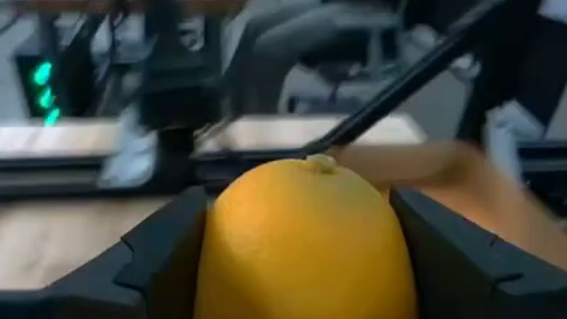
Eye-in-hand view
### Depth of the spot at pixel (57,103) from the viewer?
67.2 in

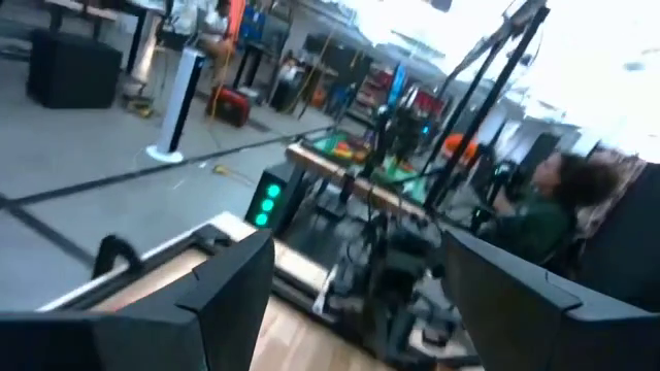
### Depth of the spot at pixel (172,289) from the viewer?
2.6 in

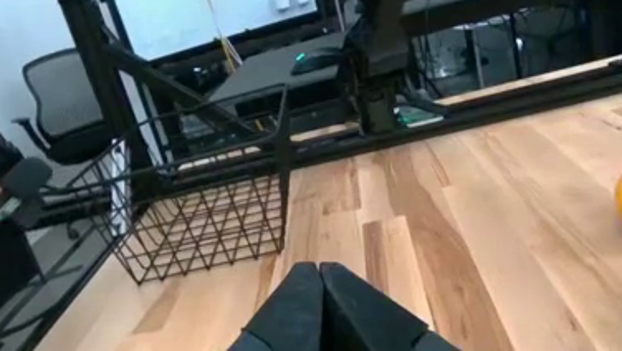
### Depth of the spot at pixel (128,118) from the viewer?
30.1 in

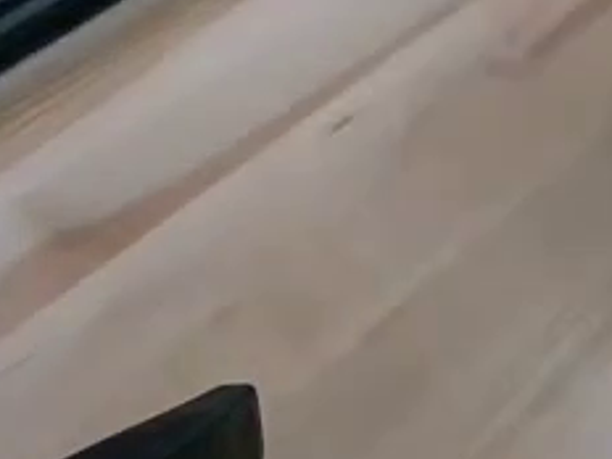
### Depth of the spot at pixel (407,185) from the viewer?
14.3 in

